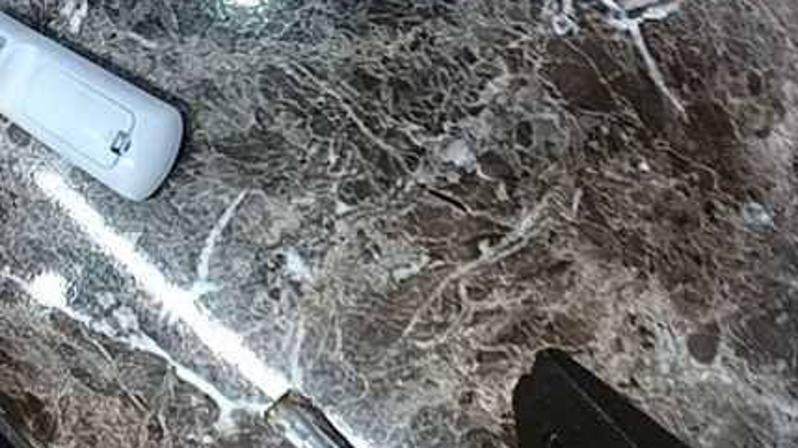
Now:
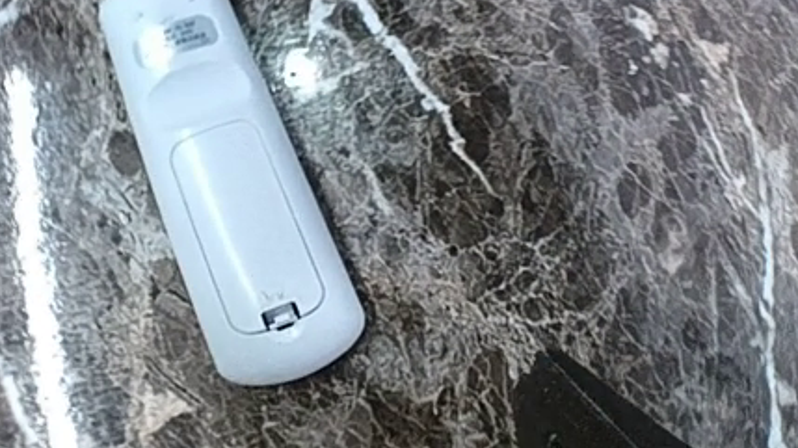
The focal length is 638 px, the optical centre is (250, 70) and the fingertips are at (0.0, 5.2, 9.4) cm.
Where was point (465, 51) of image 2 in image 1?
out of view
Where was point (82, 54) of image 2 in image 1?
out of view
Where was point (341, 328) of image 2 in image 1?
[161, 124]
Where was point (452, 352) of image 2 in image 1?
[244, 88]
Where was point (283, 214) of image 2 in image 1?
[88, 93]
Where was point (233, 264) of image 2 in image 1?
[84, 138]
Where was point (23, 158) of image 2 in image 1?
out of view
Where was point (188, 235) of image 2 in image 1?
[60, 145]
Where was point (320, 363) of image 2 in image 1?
[174, 152]
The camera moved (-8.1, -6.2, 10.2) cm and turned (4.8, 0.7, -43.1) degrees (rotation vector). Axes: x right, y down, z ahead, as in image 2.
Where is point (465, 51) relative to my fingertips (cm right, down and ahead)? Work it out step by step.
In image 1: out of view, so can't triangulate
Depth by eye ≈ 21.9 cm
Right of the camera ≈ 7.7 cm
Down from the camera ≈ -0.7 cm
Offset = (right, down, depth) - fingertips = (7.7, -0.7, 21.9) - (0.0, 5.2, 9.4) = (7.7, -5.9, 12.5) cm
If I closed now, would that point be between the fingertips? no
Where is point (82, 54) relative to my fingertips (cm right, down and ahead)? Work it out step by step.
In image 1: out of view, so can't triangulate
Depth by eye ≈ 22.8 cm
Right of the camera = (x - centre x) · depth / focal length = (82 - 250) · 22.8 / 638 = -6.0 cm
Down from the camera = (y - centre y) · depth / focal length = (54 - 70) · 22.8 / 638 = -0.6 cm
Offset = (right, down, depth) - fingertips = (-6.0, -0.6, 22.8) - (0.0, 5.2, 9.4) = (-6.0, -5.8, 13.4) cm
If I closed now, would that point be between the fingertips? no
